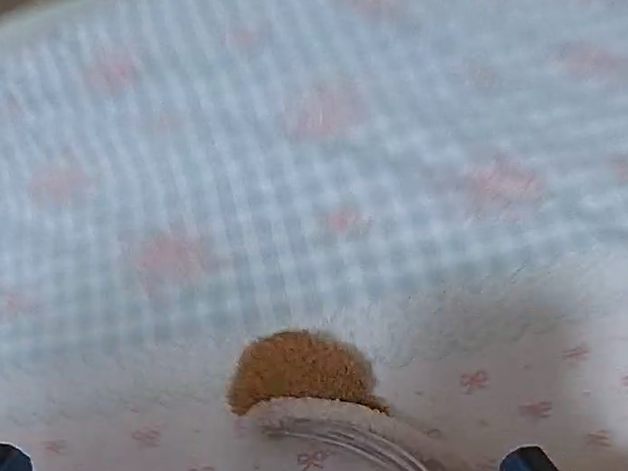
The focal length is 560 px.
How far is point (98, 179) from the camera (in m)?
0.348
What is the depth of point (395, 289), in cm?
28.1
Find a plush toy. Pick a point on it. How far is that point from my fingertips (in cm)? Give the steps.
Where the fingertips would meet: at (266, 444), depth ≈ 12.9 cm
Plush toy: at (302, 385), depth ≈ 24.7 cm
Ahead = object depth − fingertip depth = 24.7 − 12.9 = 11.8 cm
Right of the fingertips ≈ 1.7 cm
Down from the fingertips ≈ 0.6 cm
Total distance = √(ahead² + right² + down²) = √(11.8² + 1.7² + 0.6²) = 11.9 cm
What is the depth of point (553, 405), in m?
0.240
